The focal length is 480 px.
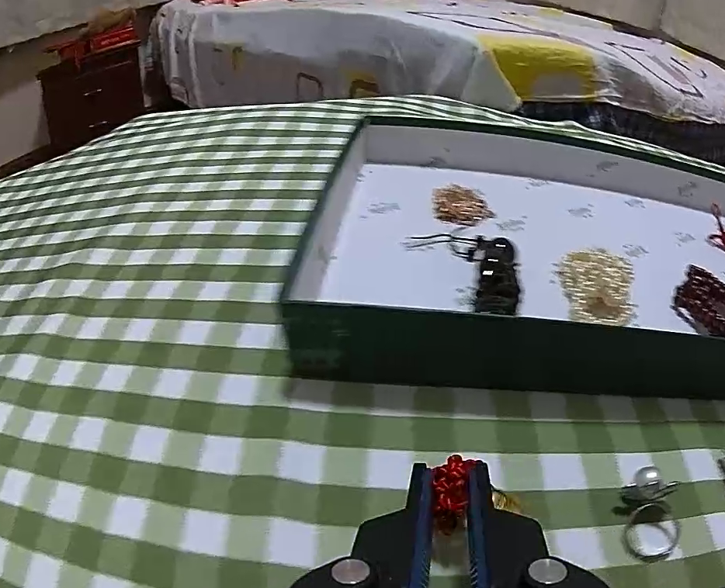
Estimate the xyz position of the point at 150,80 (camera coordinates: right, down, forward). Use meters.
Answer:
(-1.047, -1.041, 1.982)

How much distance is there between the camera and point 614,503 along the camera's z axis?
12.8cm

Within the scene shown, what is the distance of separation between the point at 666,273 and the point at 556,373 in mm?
132

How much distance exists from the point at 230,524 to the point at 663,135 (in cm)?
99.4

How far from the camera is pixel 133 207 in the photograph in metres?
0.30

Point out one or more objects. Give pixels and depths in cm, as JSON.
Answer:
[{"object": "red knot charm", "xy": [449, 491], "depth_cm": 11.7}]

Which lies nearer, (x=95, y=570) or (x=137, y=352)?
(x=95, y=570)

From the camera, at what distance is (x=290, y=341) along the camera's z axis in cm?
16.5

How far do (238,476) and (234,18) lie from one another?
1.32 m

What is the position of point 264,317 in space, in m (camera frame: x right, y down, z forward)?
(-0.042, 0.009, 0.204)

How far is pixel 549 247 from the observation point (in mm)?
247

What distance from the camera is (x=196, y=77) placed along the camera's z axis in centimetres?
143.4

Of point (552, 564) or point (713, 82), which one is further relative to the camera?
point (713, 82)

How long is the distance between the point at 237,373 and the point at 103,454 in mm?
61

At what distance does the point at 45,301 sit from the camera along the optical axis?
22.1 cm

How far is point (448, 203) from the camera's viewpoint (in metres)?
0.28

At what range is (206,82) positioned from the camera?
1.35m

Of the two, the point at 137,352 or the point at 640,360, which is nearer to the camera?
the point at 640,360
